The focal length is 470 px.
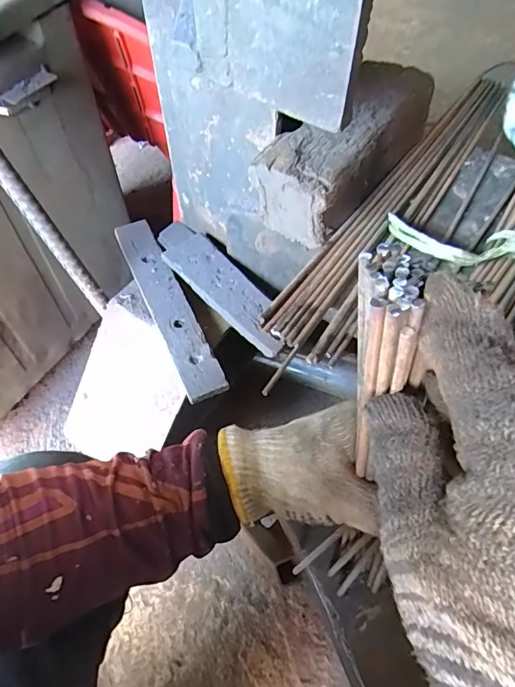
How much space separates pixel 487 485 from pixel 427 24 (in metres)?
1.792

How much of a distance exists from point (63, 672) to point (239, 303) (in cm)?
39.2

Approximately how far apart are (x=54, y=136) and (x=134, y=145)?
24.32 inches

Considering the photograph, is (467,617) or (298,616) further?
(298,616)

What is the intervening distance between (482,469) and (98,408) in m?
0.606

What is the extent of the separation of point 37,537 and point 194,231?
45.5cm

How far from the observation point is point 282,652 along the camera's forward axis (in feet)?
2.044

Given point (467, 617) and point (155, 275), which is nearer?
point (467, 617)

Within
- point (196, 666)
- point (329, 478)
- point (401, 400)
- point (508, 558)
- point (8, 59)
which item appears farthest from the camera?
point (196, 666)

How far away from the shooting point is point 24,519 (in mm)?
283

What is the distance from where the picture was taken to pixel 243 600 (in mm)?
655

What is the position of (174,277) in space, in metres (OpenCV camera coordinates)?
(-0.109, -0.087, 0.622)

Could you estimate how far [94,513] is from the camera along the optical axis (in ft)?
0.969

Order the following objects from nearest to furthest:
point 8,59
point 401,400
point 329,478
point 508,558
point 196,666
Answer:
point 508,558 → point 401,400 → point 329,478 → point 8,59 → point 196,666

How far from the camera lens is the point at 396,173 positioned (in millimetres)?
514

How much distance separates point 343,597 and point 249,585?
307mm

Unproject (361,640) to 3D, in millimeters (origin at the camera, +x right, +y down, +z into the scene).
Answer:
(84, 240, 382)

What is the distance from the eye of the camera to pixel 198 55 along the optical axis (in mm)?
346

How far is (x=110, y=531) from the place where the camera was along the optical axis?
294mm

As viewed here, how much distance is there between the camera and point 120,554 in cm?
29.6

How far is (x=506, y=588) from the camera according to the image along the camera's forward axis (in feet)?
0.479

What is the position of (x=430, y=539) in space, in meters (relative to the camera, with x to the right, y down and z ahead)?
(0.062, 0.070, 0.168)

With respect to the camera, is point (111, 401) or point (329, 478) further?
point (111, 401)
